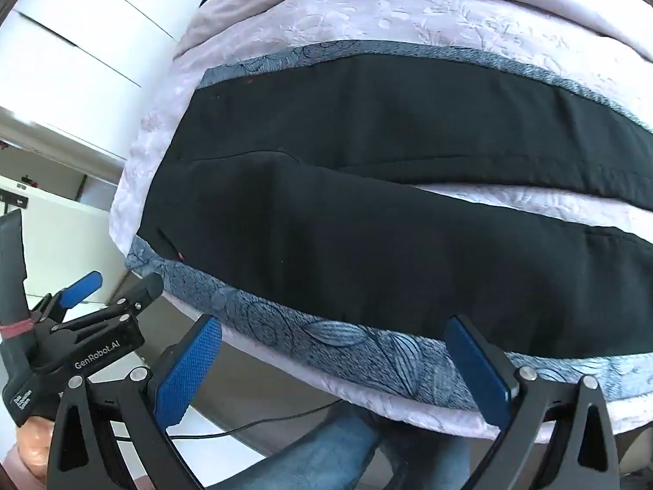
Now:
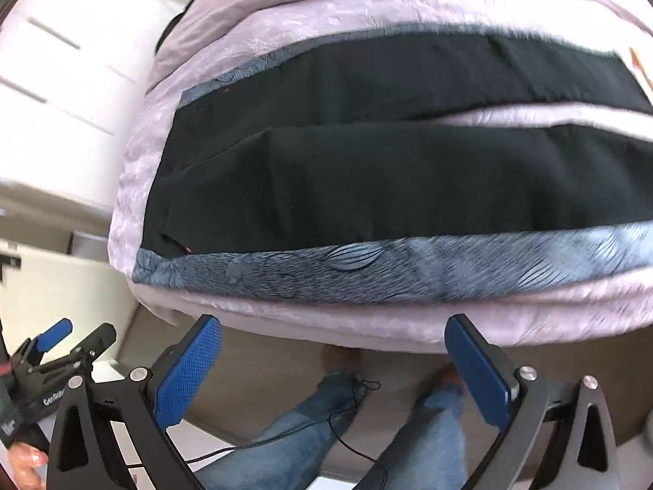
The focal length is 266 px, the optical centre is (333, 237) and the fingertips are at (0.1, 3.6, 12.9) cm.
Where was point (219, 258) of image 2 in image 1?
[207, 282]
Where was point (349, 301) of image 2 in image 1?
[322, 369]
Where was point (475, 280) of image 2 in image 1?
[451, 389]
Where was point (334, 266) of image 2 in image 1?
[313, 336]
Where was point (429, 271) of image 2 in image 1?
[407, 370]
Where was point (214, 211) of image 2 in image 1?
[207, 227]
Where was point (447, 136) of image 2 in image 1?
[474, 216]
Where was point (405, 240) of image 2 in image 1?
[391, 334]
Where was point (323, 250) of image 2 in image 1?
[306, 318]
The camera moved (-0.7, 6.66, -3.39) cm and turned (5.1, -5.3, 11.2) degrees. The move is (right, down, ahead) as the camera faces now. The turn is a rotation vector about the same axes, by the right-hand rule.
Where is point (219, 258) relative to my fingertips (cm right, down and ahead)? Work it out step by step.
In image 1: (207, 282)
Lens distortion: too large to triangulate
Depth ≈ 27.2 cm
Right of the camera ≈ -12.5 cm
Down from the camera ≈ 2.3 cm
From the fingertips = (right, down, depth) − fingertips = (-12.5, 2.3, 27.2) − (0.1, 3.6, 12.9) = (-12.6, -1.3, 14.3) cm
Is that point where the fingertips would close? no
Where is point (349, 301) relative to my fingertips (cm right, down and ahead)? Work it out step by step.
In image 1: (322, 369)
Lens distortion: too large to triangulate
Depth ≈ 21.5 cm
Right of the camera = (x − centre x) × depth / focal length = (349 − 333) × 21.5 / 266 = 1.3 cm
Down from the camera = (y − centre y) × depth / focal length = (301 − 237) × 21.5 / 266 = 5.2 cm
From the fingertips = (right, down, depth) − fingertips = (1.3, 5.2, 21.5) − (0.1, 3.6, 12.9) = (1.2, 1.6, 8.6) cm
Is that point where the fingertips would close? no
